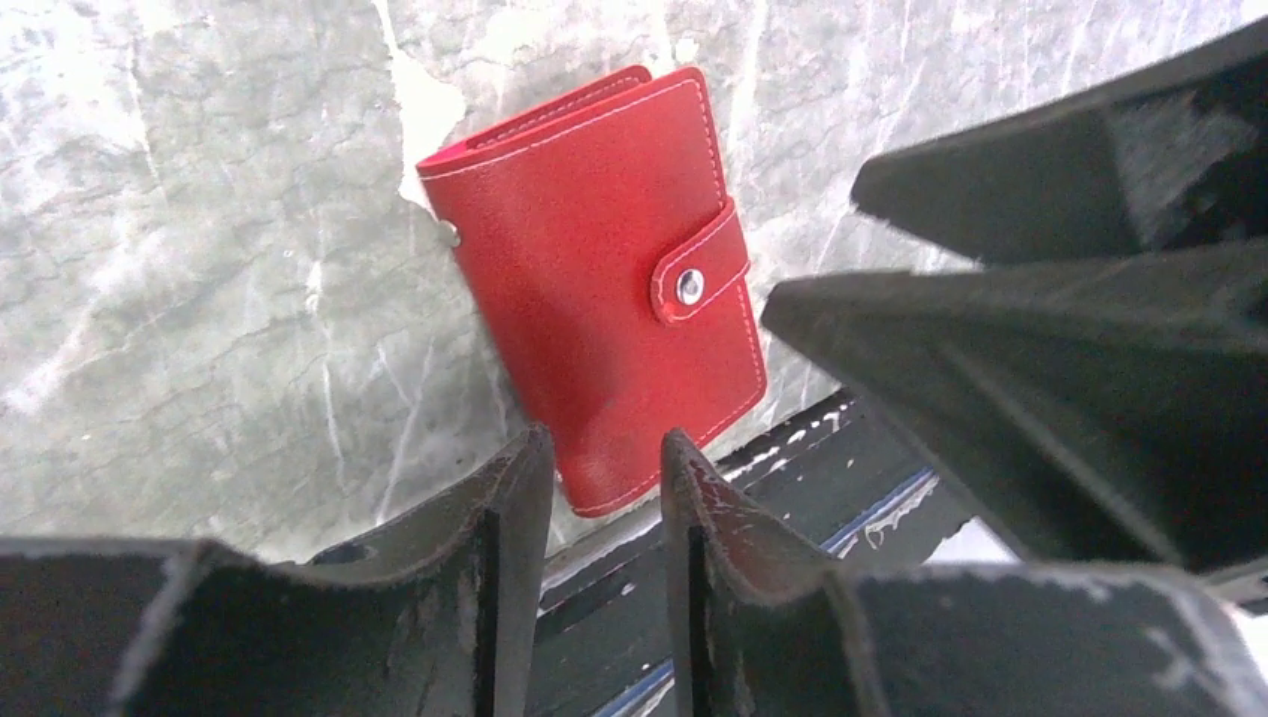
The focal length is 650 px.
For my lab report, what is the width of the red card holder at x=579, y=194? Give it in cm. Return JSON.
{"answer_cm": 7.5}
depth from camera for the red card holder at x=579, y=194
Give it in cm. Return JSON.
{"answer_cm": 15.3}
